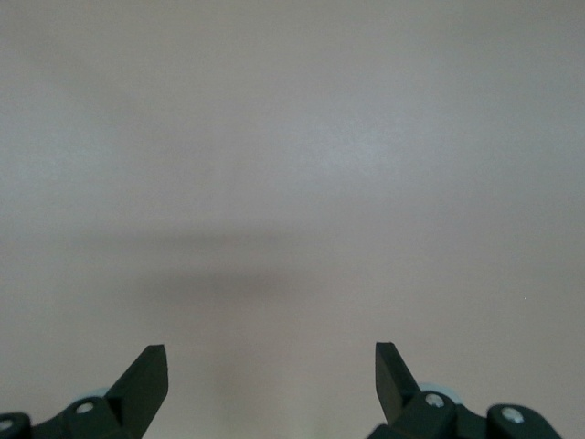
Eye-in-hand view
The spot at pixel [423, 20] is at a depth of 0.590 meters.
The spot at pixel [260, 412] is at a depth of 0.684 meters.
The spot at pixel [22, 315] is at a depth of 0.671 meters.
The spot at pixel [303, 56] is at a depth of 0.602 meters.
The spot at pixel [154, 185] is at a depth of 0.636 meters.
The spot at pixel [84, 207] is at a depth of 0.644 meters.
